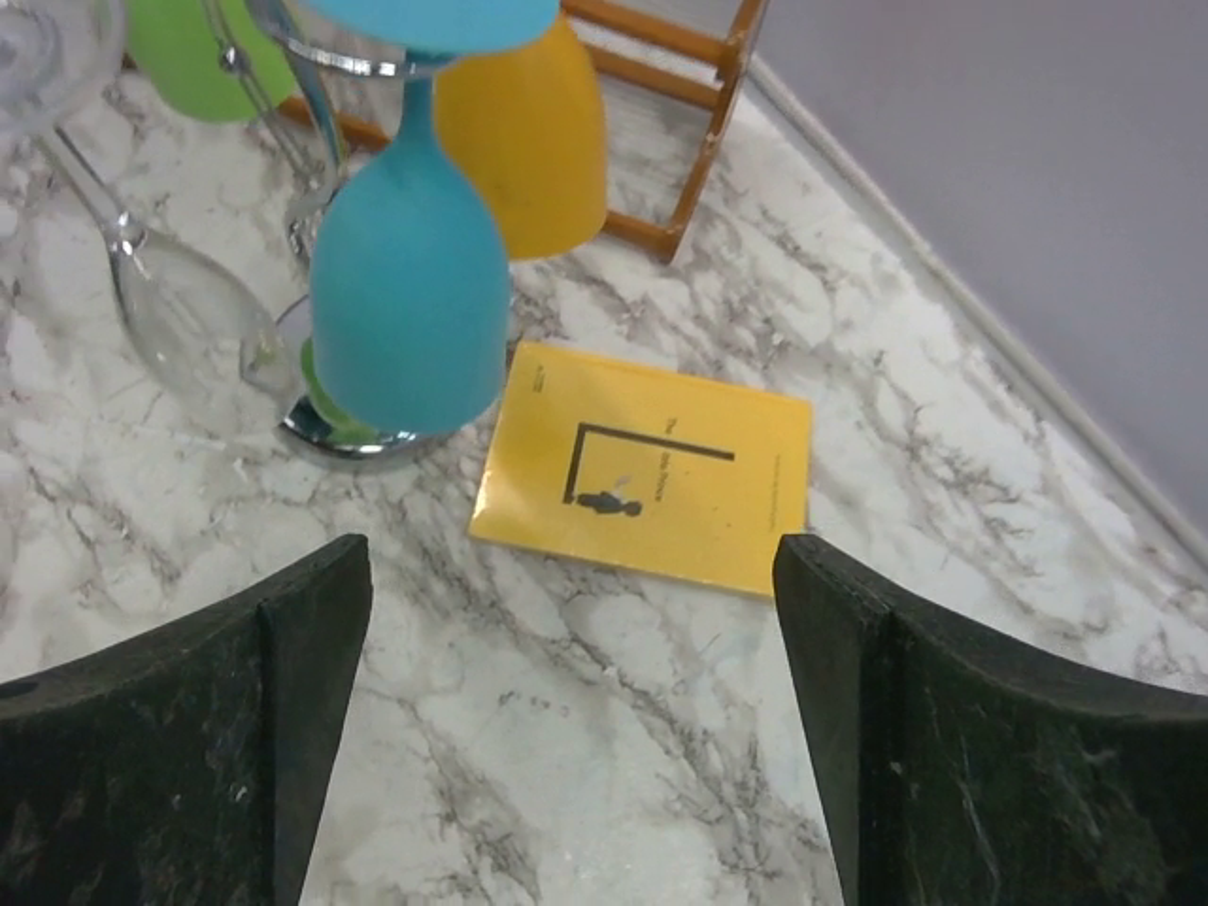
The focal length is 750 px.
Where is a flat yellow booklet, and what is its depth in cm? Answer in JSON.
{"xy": [642, 470], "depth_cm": 50.0}
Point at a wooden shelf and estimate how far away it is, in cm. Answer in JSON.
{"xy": [716, 114], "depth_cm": 57.4}
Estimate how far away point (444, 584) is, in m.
0.470
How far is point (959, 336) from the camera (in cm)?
59.6
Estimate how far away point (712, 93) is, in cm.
63.8
